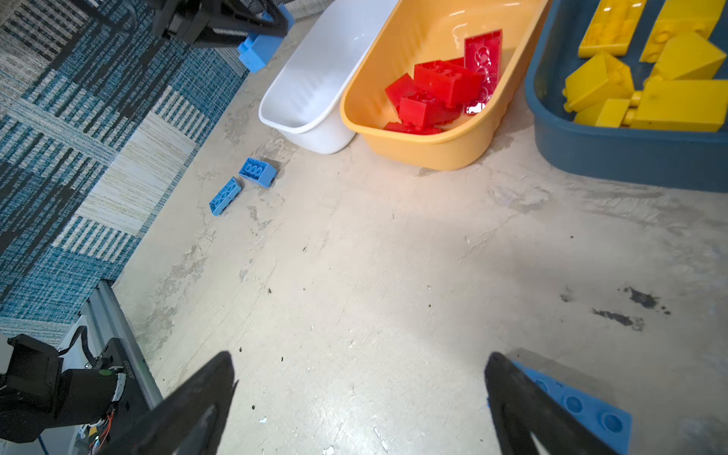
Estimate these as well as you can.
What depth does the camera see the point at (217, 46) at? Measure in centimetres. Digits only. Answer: 26.0
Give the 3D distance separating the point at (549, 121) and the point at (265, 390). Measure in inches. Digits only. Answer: 13.0
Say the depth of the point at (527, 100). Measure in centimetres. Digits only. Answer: 17.9
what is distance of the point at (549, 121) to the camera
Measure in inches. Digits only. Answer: 6.6
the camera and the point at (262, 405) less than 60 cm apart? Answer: yes
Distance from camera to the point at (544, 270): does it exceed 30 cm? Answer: no
